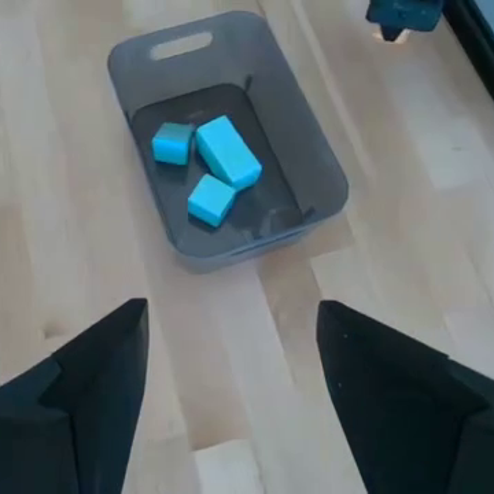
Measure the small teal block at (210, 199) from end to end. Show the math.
Real span ≈ 3.5 cm
Edges: (200, 218), (221, 183)
Apparent span = √((221 - 200)² + (218 - 183)²) = 41 px
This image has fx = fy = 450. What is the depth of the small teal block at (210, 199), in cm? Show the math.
Depth = focal length × real span / apparent span = 450 × 3.5 / 41 = 38.4 cm
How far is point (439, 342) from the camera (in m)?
0.377
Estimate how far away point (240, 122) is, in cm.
43.9
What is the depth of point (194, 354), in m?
0.371
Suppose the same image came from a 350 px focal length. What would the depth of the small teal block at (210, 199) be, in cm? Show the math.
Depth = focal length × real span / apparent span = 350 × 3.5 / 41 = 29.9 cm
